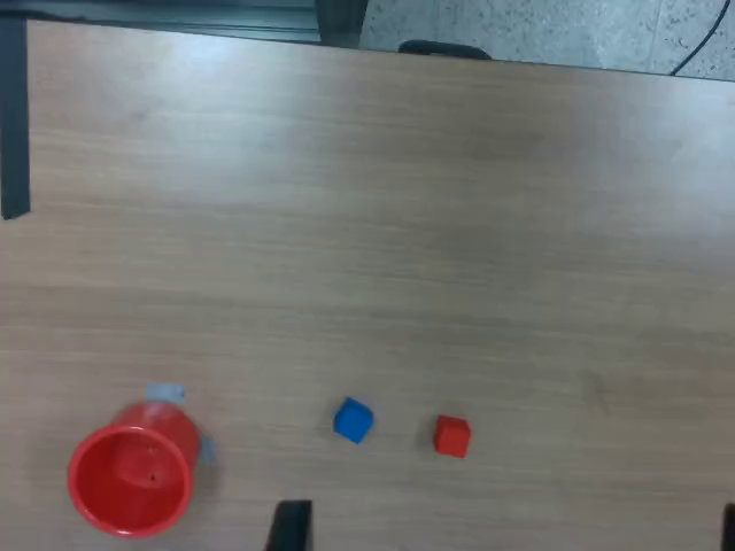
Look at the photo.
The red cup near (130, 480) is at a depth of 62 centimetres.
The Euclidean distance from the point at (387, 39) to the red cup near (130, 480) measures 90 centimetres.
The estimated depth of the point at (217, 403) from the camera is 62 centimetres.
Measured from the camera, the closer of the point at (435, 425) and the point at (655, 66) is the point at (435, 425).
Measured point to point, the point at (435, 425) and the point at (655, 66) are 95 centimetres apart.
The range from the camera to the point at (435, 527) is 65 centimetres.
